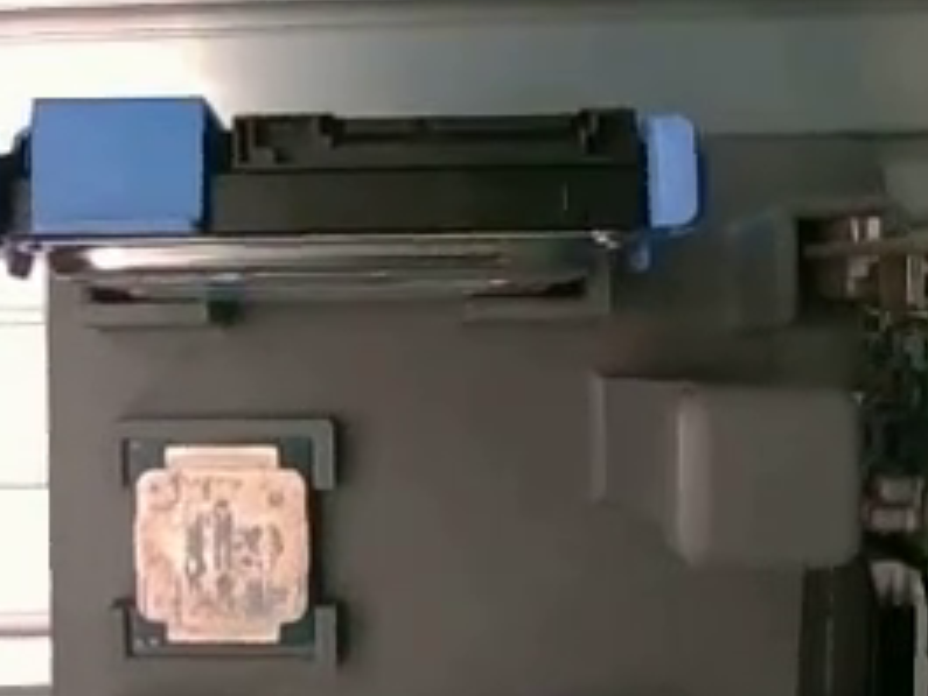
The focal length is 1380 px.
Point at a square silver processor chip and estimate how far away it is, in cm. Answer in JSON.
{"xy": [222, 515], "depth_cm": 34.2}
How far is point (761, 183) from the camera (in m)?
0.356
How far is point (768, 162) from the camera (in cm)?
35.7
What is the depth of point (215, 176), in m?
0.210
